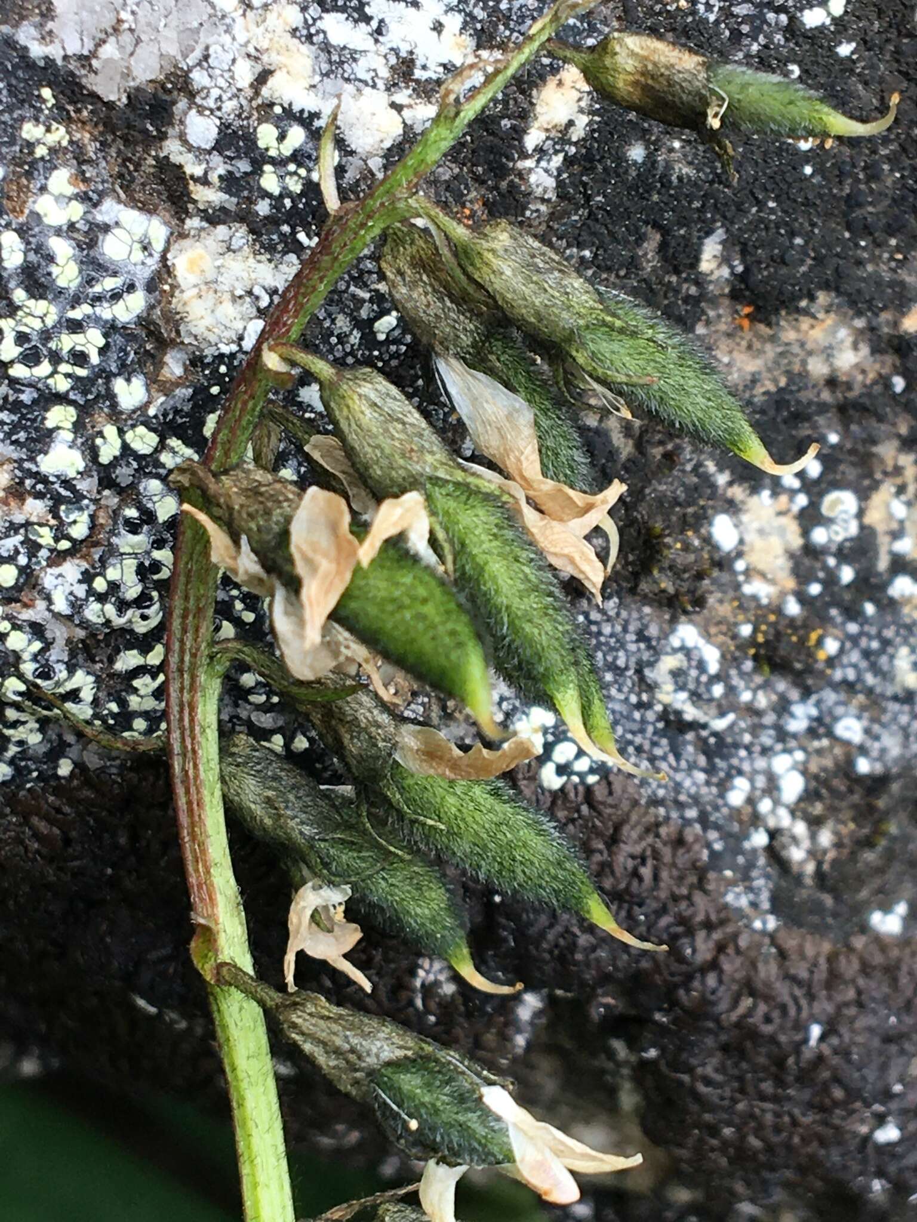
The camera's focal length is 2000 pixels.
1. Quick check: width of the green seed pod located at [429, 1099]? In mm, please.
Approx. 4 mm.
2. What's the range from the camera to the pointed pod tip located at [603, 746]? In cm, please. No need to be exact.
Approx. 8 cm.
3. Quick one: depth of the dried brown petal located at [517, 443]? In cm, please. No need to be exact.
Approx. 8 cm.
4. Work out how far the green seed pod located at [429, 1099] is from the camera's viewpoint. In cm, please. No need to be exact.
Approx. 8 cm.
